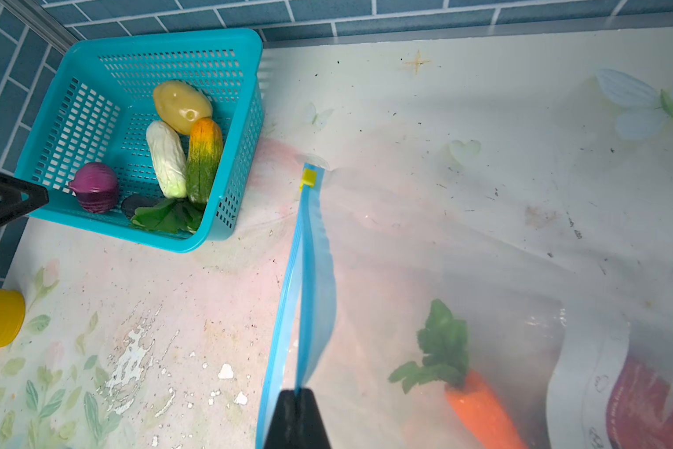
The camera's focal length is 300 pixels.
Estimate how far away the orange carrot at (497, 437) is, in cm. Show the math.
Actual size ≈ 3.4 cm
Edge pixels: (484, 447), (514, 425)
Size in the image = √((514 − 484)² + (447 − 425)²) = 37 px
Depth = focal length × actual size ÷ size in the image = 300 × 3.4 ÷ 37 = 27.6 cm
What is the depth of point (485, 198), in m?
0.336
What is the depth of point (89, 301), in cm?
46.9
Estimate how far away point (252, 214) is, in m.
0.418
